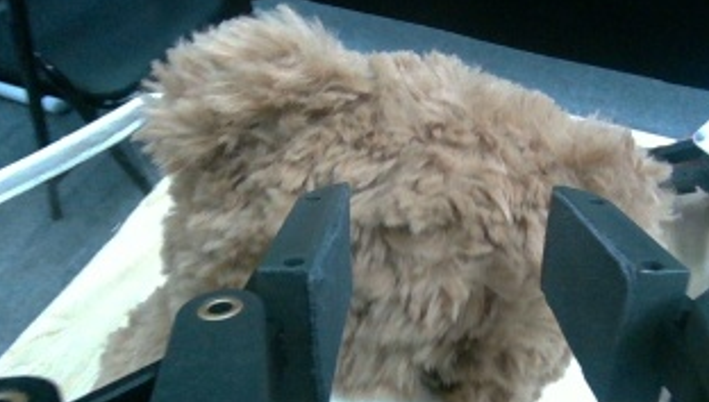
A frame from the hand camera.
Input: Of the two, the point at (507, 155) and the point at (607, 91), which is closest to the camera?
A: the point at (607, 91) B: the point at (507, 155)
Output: B: the point at (507, 155)
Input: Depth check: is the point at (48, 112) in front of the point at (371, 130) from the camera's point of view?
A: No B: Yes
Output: A: No
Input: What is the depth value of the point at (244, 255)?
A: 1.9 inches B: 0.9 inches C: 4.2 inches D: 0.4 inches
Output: C: 4.2 inches
